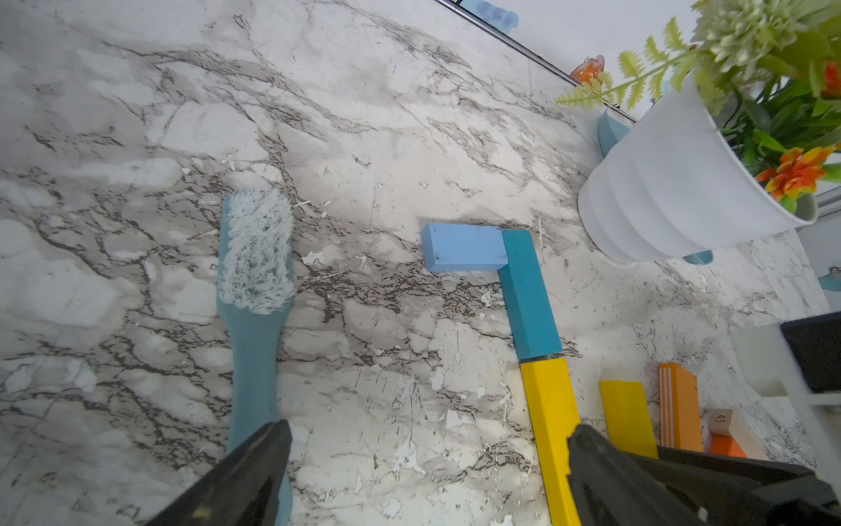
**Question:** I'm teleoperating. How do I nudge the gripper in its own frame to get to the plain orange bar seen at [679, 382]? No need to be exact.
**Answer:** 0.21 meters to the right, 0.10 meters down, 0.11 meters forward.

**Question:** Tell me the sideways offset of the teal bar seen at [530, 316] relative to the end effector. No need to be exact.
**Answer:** 0.07 meters to the right.

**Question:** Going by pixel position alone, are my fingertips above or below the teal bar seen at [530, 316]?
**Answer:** Below.

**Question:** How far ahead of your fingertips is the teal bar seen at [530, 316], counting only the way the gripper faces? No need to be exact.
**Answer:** 0.11 meters.

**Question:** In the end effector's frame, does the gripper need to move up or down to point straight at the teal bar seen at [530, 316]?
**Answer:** Down.

